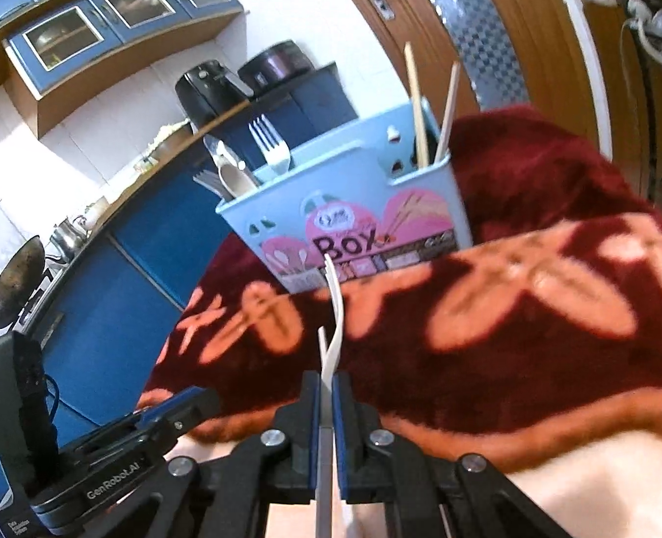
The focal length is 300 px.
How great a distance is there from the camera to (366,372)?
0.604 feet

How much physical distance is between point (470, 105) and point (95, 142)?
1600mm

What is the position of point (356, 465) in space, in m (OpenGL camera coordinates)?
(0.007, -0.052, -0.068)

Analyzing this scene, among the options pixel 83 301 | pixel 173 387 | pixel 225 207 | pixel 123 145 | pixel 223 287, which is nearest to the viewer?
pixel 225 207

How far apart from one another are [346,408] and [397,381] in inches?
3.39

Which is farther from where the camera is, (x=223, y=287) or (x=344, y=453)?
(x=223, y=287)

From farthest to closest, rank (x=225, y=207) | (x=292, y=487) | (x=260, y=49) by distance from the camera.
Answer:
(x=260, y=49)
(x=225, y=207)
(x=292, y=487)

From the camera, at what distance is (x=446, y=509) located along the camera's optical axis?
55mm

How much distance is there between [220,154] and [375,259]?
180 mm

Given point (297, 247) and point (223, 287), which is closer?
point (297, 247)

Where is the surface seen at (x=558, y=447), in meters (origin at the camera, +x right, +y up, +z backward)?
(0.108, -0.079, -0.091)

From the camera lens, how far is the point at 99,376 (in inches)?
19.99

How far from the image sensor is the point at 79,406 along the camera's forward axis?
1.485 feet

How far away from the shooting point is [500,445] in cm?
10.9

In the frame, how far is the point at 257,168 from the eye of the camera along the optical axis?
907 millimetres

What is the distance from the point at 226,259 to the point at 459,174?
0.347 meters

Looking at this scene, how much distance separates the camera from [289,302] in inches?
11.19

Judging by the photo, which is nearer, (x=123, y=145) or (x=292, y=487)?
(x=292, y=487)

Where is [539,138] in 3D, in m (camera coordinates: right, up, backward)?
(0.241, 0.160, -0.265)

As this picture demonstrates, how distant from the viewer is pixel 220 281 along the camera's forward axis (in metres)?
0.413

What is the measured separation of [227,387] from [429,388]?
0.174m

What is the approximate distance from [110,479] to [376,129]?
0.288 metres

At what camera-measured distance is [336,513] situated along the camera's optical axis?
0.395 ft
